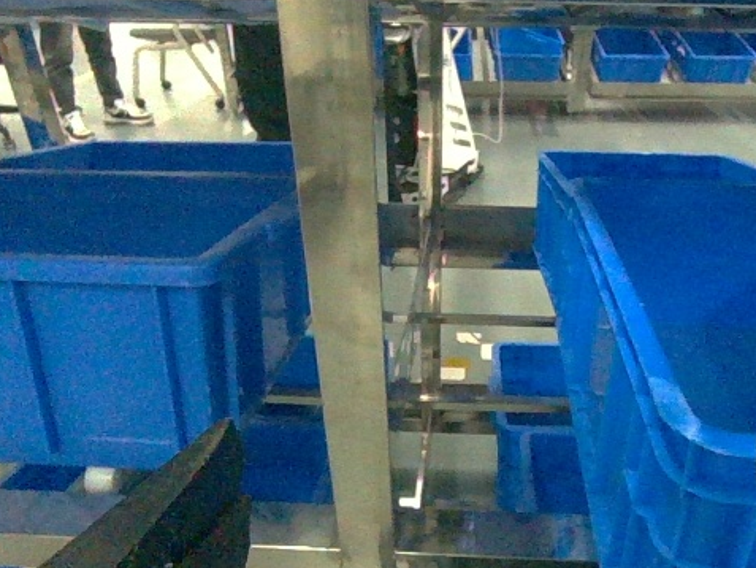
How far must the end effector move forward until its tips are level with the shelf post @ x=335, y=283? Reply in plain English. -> About 20.8 cm along the axis.
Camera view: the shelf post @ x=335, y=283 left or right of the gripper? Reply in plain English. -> Left, I think.
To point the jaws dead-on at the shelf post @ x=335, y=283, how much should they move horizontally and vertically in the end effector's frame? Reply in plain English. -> Go 6.8 cm left and 9.9 cm down.
